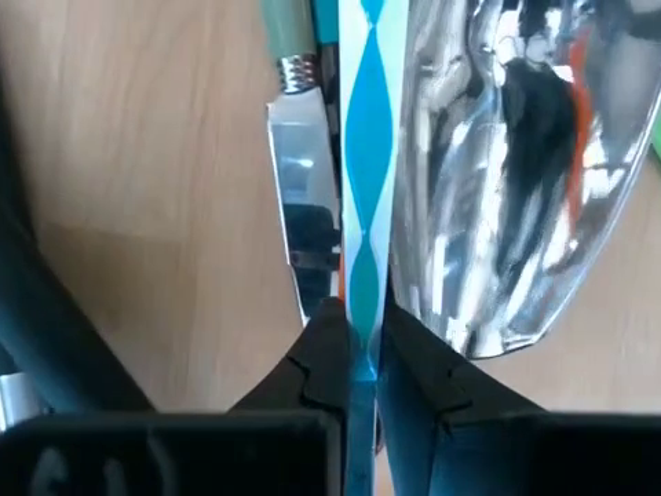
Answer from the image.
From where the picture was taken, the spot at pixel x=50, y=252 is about 13 cm away.
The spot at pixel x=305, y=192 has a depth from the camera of 13 cm.
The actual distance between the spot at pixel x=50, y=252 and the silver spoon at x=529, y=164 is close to 15 cm.
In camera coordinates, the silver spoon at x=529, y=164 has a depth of 13 cm.
